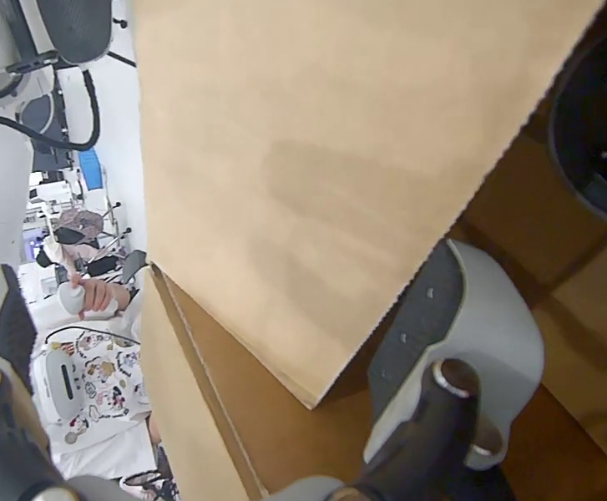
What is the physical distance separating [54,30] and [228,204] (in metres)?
0.141

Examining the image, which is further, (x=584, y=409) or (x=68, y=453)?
(x=68, y=453)

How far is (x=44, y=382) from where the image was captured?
2.333ft

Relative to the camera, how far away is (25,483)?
0.181 ft

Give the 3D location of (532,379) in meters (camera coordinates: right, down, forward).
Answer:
(0.044, 0.025, 0.086)

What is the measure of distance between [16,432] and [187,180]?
0.115m

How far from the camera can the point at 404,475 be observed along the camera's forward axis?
2.65 inches

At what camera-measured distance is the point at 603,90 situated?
111 millimetres

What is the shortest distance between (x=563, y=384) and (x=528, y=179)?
0.095 meters

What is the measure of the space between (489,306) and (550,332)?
0.140m

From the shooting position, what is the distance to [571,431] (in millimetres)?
198

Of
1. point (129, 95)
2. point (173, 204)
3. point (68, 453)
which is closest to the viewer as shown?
point (173, 204)

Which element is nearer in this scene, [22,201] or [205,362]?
[205,362]

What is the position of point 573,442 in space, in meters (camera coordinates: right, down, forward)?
(0.117, 0.084, 0.193)

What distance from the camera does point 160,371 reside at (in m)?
0.227

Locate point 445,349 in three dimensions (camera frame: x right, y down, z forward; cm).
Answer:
(2.7, 1.9, 8.5)

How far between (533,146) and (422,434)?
0.161 meters

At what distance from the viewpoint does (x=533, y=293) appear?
0.205m

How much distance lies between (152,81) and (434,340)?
0.431ft

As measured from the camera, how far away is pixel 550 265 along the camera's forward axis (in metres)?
0.196

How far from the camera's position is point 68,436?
75.4cm

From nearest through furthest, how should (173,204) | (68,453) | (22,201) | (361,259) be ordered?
(361,259)
(173,204)
(22,201)
(68,453)
